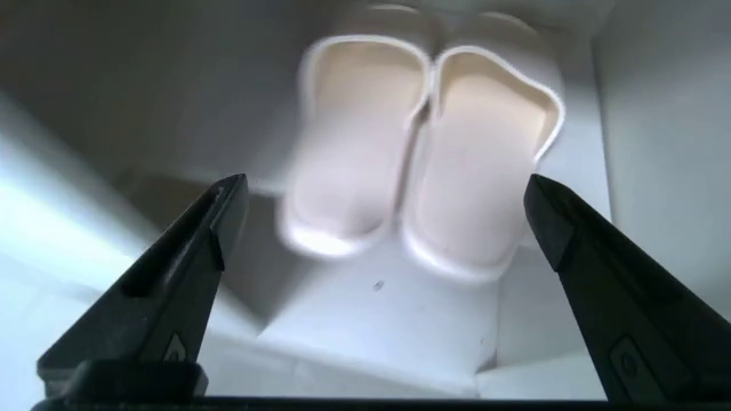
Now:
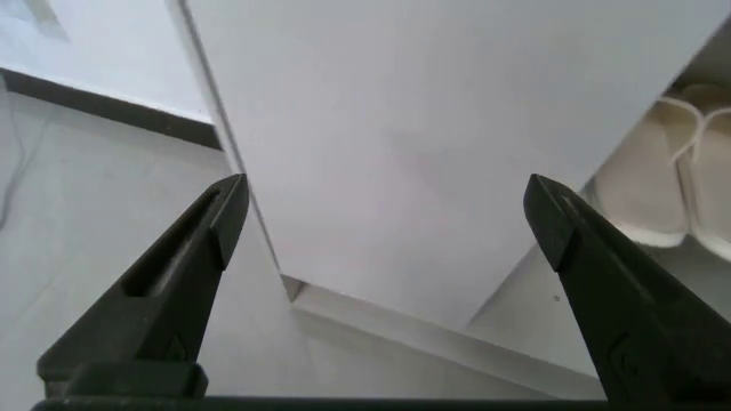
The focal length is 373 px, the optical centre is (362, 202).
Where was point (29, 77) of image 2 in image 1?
out of view
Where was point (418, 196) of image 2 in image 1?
out of view
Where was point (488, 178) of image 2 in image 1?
out of view
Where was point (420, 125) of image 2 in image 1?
out of view
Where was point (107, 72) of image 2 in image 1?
out of view
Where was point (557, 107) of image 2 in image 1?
out of view
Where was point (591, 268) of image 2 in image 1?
on the gripper
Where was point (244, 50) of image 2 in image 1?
out of view
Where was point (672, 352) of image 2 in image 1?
on the gripper
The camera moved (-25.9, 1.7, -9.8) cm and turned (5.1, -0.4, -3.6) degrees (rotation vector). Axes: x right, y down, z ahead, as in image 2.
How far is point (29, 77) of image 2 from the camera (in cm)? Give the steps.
In image 1: out of view, so can't triangulate
Depth ≈ 84.6 cm
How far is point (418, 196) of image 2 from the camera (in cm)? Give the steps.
In image 1: out of view, so can't triangulate
Depth ≈ 30.3 cm
